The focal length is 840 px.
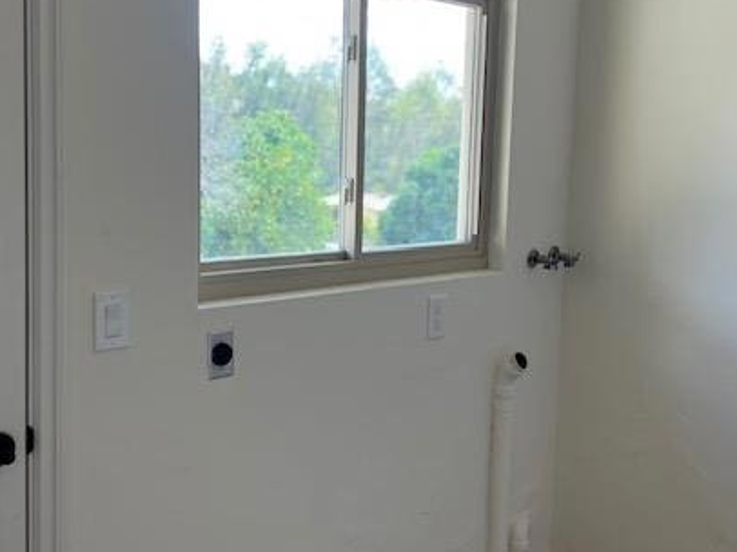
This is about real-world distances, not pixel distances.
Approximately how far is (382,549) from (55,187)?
1409 millimetres

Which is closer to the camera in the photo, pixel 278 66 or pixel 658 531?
pixel 278 66

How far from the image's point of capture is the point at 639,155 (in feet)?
8.80

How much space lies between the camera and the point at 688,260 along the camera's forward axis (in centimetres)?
260

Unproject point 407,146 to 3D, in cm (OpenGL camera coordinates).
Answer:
(11, 38, -243)

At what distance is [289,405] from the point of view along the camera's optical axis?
2104 millimetres

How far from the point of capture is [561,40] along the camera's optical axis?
2.75m

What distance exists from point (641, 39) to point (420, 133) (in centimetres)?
80

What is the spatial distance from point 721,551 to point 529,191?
1241 mm

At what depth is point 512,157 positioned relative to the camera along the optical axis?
2629mm

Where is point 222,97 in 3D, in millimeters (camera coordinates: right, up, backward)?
(-340, 416, -1932)

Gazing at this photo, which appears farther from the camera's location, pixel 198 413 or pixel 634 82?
pixel 634 82

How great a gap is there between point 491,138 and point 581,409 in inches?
38.8

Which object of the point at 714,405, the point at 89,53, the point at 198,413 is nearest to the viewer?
the point at 89,53

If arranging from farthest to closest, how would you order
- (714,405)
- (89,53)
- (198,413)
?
(714,405) > (198,413) > (89,53)

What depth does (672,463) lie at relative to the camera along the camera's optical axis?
2.70 m

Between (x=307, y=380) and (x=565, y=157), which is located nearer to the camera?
(x=307, y=380)

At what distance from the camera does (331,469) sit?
2239 millimetres

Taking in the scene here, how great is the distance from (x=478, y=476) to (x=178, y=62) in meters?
1.61

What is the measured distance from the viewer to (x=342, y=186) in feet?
7.42

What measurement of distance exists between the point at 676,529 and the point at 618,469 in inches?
9.7

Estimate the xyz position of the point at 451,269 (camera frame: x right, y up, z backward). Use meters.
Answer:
(0.25, 0.02, -2.59)

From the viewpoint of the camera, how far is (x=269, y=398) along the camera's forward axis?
6.75 ft
